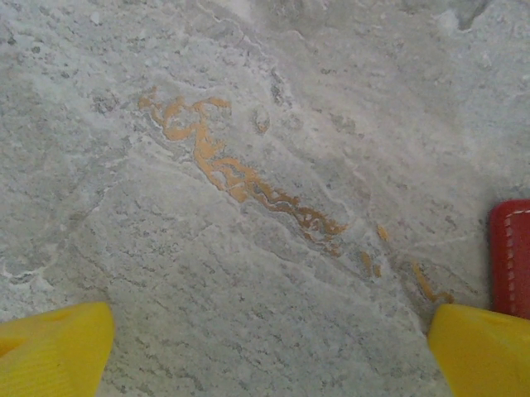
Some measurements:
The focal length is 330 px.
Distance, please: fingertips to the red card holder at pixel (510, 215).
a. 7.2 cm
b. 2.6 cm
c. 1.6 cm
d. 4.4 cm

a

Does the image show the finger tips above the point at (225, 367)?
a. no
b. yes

b

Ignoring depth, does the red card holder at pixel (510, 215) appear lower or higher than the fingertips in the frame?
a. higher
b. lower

a

